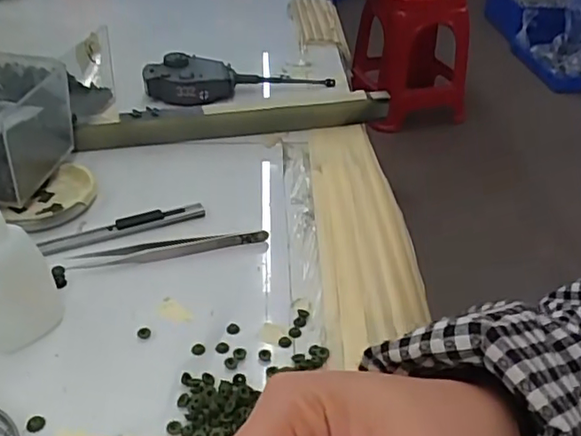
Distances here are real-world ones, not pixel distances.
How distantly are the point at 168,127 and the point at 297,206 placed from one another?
0.474 feet

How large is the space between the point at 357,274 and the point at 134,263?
142mm

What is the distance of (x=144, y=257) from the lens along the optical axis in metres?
0.378

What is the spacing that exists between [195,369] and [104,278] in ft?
0.323

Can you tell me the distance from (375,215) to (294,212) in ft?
0.194

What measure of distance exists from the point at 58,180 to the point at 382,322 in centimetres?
27.4

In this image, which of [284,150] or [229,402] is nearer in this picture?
[229,402]

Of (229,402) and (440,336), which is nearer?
(440,336)

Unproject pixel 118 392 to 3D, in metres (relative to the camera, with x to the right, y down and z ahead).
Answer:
(-0.087, 0.088, 0.298)

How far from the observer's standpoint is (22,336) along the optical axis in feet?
1.034

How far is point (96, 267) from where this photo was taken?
374mm

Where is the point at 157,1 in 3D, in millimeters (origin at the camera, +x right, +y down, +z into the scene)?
(-229, -372, 1016)

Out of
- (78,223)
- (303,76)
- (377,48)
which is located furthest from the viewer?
(377,48)

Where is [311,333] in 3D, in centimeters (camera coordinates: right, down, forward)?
(1.2, 6.5, 33.2)

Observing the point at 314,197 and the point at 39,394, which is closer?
the point at 39,394

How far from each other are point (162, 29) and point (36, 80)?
67.1 cm

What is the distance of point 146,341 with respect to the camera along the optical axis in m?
0.326

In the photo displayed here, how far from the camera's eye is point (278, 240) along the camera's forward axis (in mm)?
404

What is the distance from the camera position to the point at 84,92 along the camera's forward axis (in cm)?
55.6

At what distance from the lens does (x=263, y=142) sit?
52.1 centimetres

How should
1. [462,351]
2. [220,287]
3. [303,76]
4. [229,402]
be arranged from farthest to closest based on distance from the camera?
[303,76]
[220,287]
[229,402]
[462,351]

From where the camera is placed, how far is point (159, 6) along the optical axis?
40.30 inches

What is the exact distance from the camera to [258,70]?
119.5 cm
